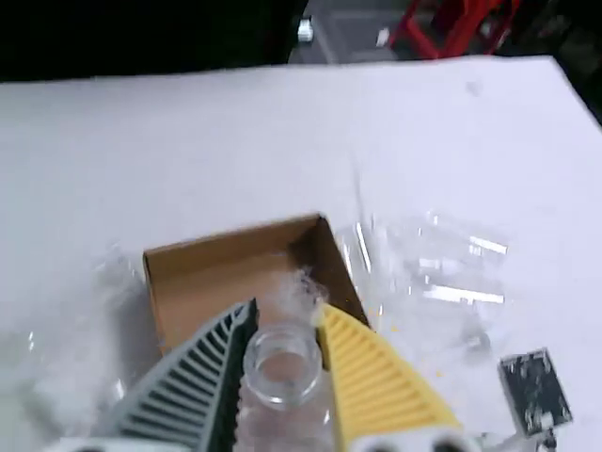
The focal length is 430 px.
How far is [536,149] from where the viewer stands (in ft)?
1.654

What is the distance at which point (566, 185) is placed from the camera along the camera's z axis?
1.628ft

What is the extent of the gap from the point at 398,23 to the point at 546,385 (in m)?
1.593

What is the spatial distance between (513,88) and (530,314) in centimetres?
28.1

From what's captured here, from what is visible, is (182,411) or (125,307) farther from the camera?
(125,307)

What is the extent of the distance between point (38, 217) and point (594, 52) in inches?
80.02

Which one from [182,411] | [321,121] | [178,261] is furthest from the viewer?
[321,121]

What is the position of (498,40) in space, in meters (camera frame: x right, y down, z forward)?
(0.785, -0.692, 1.635)

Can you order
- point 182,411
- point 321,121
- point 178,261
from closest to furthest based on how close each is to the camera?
point 182,411, point 178,261, point 321,121

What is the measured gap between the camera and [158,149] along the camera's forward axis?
397 millimetres

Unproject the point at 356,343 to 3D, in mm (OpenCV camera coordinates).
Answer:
(16, 30, 107)

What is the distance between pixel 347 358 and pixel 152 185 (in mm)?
320

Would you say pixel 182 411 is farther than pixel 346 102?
No

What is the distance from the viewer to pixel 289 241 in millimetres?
378

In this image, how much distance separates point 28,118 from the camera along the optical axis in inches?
14.96

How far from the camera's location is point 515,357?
40.0cm

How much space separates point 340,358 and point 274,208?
30.2cm

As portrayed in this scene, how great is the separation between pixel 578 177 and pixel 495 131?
11.5cm

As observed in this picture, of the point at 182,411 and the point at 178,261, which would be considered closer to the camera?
the point at 182,411

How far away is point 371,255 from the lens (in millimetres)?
405

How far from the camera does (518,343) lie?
0.408m

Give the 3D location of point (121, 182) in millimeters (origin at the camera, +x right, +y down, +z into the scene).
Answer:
(-150, -35, 378)

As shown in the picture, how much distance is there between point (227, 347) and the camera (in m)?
0.105
